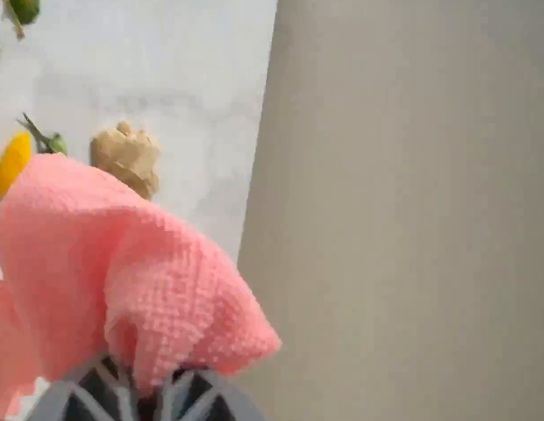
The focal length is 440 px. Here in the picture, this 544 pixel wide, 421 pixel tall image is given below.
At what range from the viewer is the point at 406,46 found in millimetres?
1135

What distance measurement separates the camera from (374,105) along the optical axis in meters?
1.099

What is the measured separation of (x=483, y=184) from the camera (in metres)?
1.021

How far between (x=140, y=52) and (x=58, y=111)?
0.415 ft

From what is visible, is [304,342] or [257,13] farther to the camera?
[304,342]

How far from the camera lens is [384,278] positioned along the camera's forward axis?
98.6 cm

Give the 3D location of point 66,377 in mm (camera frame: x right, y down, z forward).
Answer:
(-43, 37, 85)

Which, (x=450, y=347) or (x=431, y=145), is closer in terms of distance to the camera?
(x=450, y=347)

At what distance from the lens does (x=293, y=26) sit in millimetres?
1185

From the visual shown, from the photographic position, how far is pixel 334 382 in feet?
3.073

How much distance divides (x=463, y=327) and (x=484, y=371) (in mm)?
98

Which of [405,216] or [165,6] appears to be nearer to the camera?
[165,6]

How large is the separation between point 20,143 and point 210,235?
0.439m

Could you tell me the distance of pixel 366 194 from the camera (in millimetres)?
1040

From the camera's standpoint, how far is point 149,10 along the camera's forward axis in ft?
1.109

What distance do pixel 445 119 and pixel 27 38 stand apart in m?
1.029

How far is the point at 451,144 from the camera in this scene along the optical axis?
105.4 cm

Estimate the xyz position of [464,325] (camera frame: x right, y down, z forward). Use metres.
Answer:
(0.404, 0.234, 0.945)

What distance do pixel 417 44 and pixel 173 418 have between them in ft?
3.963

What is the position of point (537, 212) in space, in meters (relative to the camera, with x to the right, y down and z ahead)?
(0.577, 0.002, 0.992)

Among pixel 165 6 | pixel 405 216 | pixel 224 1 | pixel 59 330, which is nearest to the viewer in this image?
pixel 59 330

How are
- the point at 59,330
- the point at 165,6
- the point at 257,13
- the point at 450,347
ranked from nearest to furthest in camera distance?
the point at 59,330 → the point at 165,6 → the point at 257,13 → the point at 450,347

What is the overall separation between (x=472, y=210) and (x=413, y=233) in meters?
0.137
